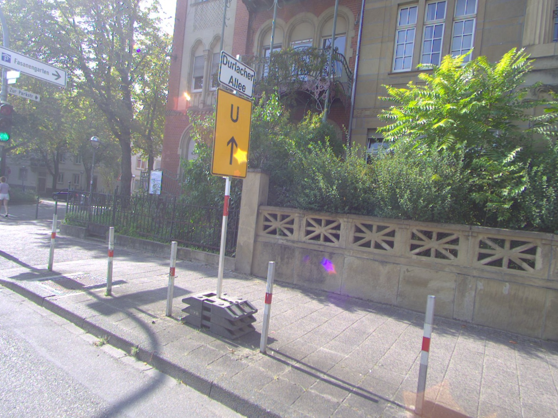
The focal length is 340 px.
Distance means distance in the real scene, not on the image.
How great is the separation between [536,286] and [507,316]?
54cm

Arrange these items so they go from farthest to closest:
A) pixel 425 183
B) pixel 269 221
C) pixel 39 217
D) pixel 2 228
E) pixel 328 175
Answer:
pixel 39 217 → pixel 2 228 → pixel 269 221 → pixel 328 175 → pixel 425 183

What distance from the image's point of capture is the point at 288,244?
6508 mm

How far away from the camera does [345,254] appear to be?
19.7 ft

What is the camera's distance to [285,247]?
654cm

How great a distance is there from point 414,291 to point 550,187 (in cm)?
245

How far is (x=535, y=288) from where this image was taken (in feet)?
15.5

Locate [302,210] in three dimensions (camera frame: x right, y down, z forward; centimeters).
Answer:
(43, 3, 636)

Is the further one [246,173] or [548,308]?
[548,308]

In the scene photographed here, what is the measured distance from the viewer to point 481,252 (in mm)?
5082

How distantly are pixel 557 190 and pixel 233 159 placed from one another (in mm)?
4524

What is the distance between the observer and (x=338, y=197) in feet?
19.8

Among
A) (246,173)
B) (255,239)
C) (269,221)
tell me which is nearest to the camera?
(246,173)

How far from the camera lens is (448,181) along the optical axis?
223 inches

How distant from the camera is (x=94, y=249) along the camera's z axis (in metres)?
8.13

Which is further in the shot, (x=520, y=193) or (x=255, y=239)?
(x=255, y=239)

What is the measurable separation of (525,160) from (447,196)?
178 cm

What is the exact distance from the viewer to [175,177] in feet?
43.9

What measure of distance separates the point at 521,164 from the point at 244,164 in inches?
165

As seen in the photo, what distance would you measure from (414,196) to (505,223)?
1.36 m

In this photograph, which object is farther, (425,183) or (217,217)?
(217,217)

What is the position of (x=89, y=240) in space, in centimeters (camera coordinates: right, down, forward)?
(-524, 83, 936)

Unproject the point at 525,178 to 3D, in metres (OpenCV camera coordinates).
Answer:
(3.89, -0.47, 5.57)
